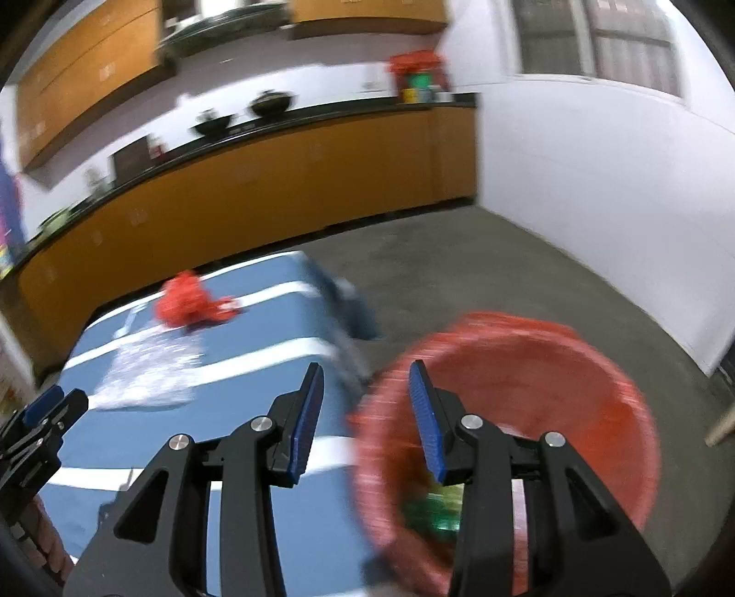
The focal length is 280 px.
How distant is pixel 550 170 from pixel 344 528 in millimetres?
1637

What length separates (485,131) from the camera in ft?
4.928

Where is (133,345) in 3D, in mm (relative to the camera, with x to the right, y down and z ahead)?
(-354, 71, 314)

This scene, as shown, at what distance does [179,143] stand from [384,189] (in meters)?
1.529

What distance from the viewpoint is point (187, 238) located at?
1415 mm

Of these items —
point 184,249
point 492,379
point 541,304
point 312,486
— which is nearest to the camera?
point 312,486

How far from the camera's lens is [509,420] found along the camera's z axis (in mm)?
311

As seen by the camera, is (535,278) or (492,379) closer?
(492,379)

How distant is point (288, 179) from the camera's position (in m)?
1.445

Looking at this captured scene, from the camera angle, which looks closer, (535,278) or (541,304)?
(541,304)

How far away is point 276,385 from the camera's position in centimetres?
25.3

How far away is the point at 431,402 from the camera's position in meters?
0.087

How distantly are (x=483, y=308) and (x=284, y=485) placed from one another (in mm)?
1068

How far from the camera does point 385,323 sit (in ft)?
3.404

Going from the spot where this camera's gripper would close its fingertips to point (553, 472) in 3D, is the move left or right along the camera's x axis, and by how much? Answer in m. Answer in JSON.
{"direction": "right", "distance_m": 0.047}

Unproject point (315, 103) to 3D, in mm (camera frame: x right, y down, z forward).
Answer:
(-376, -1399, 1648)

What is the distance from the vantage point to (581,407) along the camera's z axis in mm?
233

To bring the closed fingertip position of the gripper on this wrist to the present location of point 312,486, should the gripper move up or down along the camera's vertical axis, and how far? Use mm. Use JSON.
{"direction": "down", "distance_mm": 100}

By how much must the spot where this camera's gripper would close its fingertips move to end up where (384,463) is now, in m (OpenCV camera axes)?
(0.011, 0.085, 0.054)

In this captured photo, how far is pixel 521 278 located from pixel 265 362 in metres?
1.190

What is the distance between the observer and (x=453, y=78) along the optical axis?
153.1 centimetres

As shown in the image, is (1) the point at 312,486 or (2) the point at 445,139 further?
(2) the point at 445,139

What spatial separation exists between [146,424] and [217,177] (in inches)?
58.31

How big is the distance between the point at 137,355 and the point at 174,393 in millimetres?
130

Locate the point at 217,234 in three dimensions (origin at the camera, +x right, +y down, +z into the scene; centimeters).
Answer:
(-89.1, -37.7, 147.3)

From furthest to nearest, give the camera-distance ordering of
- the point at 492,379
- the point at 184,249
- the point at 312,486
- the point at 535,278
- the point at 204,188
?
the point at 184,249, the point at 204,188, the point at 535,278, the point at 492,379, the point at 312,486

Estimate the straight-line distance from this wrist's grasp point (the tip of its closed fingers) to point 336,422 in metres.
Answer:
0.116
